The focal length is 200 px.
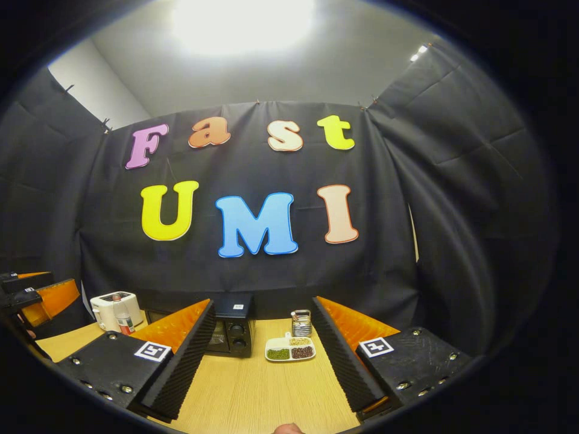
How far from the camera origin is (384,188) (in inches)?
35.36

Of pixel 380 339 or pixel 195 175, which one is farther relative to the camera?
pixel 195 175

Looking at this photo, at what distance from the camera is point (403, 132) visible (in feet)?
2.682

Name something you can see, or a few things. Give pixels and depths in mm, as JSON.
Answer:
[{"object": "bottle", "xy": [119, 313], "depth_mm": 376}, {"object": "food tray", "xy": [289, 348], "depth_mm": 475}]

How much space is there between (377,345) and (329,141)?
42.44 inches

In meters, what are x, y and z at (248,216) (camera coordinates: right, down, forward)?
(-0.174, -0.005, 0.818)

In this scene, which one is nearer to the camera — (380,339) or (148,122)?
(380,339)

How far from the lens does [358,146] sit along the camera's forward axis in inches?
38.87

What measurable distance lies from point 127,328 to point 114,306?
0.328ft

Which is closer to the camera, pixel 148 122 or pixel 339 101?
pixel 148 122

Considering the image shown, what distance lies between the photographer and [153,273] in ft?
2.315

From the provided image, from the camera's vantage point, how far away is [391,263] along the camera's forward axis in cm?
81.0

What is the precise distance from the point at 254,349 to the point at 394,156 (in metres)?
1.185

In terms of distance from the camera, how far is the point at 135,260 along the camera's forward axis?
0.702 m

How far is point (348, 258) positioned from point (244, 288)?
0.482 m

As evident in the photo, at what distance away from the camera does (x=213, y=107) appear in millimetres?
994

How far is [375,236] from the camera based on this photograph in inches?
33.91

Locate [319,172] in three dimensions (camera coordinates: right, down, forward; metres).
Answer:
(0.153, -0.244, 0.916)
